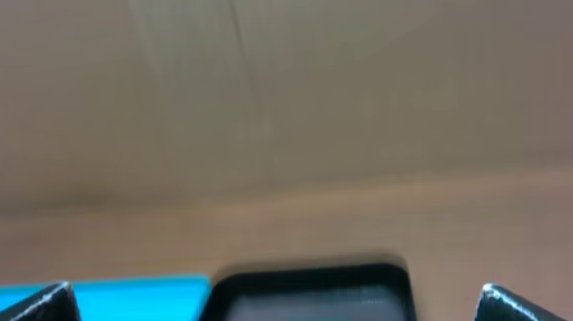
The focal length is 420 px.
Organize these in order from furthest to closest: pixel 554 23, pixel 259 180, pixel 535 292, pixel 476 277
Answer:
pixel 259 180, pixel 554 23, pixel 476 277, pixel 535 292

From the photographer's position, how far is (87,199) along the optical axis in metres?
0.770

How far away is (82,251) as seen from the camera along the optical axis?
61.0 cm

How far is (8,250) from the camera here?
2.196ft

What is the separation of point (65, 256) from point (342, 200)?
1.363ft

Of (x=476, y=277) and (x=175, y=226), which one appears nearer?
(x=476, y=277)

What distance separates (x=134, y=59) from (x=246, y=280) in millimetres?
392

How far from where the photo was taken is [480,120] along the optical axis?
0.580 m

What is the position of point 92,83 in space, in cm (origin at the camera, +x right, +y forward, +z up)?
(-31.3, 65.5, 12.5)

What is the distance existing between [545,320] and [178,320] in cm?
40.2

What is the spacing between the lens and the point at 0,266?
616 millimetres

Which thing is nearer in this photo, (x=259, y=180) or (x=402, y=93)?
(x=402, y=93)

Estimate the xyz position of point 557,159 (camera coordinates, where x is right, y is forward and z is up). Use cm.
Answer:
(36.9, 57.2, 0.1)

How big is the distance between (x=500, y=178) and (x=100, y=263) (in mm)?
556

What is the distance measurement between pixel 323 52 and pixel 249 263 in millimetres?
298

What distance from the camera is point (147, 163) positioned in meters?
0.706

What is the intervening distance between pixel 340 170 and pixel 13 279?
0.501 metres

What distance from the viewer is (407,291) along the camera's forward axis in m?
0.366

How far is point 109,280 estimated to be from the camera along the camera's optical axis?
52.1 cm

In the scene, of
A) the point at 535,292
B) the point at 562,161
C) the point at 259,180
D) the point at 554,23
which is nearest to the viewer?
the point at 535,292

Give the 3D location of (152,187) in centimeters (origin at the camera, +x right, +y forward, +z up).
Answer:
(-23.8, 72.9, -4.8)

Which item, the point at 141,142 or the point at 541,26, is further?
the point at 141,142

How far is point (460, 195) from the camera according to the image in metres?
0.540
